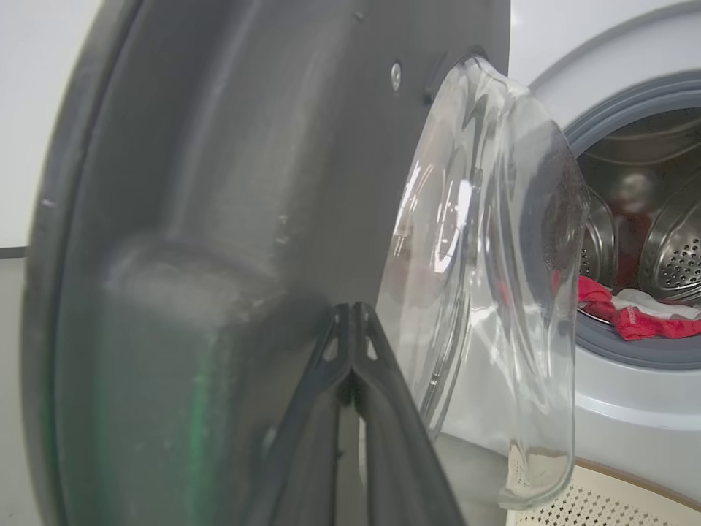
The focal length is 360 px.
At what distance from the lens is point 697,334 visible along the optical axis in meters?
0.424

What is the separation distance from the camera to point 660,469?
17.86 inches

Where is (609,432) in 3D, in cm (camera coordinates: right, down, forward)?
(34.9, 23.0, 47.3)

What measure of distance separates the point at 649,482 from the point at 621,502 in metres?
0.048

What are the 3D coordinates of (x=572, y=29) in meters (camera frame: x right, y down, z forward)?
(0.215, -0.227, 0.330)

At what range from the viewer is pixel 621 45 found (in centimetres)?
32.7

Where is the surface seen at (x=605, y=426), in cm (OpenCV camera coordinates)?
(34.4, 22.1, 47.3)

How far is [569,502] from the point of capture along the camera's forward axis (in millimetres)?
512

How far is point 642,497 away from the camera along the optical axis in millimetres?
462

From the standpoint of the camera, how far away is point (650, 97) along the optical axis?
1.117ft

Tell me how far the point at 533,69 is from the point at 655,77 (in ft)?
0.375

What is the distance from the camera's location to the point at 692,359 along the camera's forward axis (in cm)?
40.6

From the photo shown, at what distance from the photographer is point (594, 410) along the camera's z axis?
1.560 feet

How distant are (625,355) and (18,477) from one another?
36.15 inches

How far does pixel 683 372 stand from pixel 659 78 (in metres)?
0.342

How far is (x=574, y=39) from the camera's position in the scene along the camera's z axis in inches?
13.17
